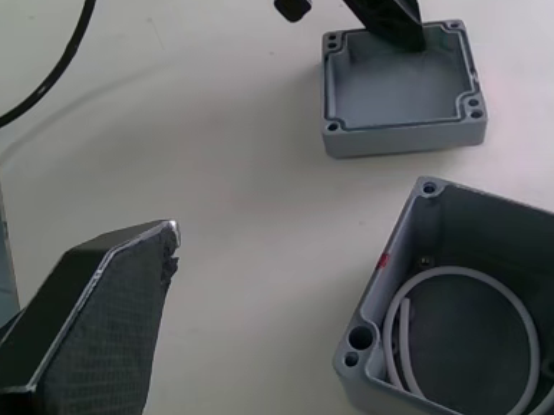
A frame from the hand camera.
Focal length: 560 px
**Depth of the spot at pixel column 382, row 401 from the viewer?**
approximately 16.5 cm

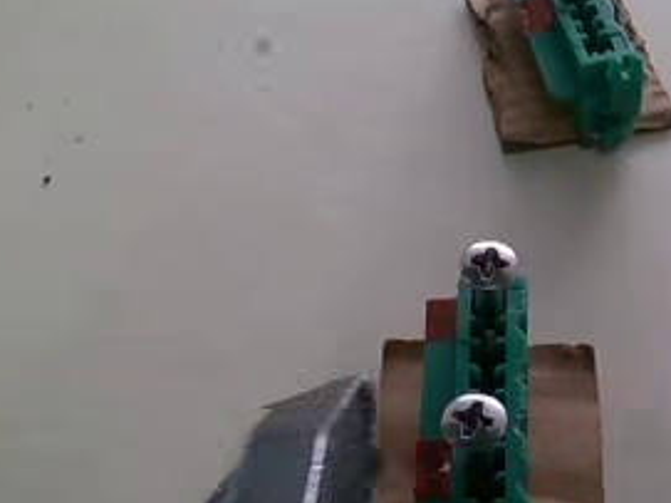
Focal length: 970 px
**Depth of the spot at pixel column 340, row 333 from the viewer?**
approximately 13.6 cm

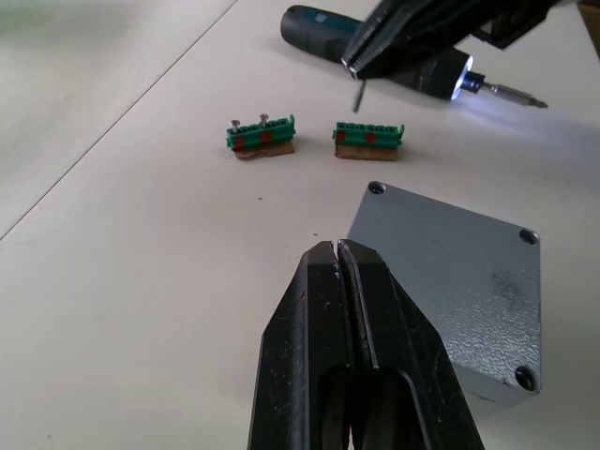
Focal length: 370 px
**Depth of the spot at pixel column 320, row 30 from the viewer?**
approximately 32.3 cm

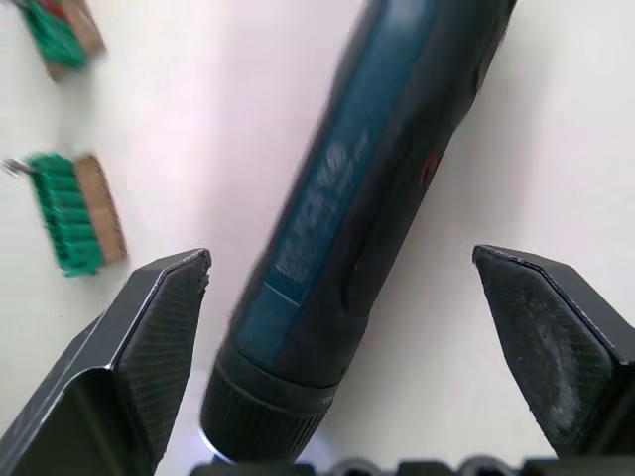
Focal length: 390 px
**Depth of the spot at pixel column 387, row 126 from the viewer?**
approximately 8.9 cm

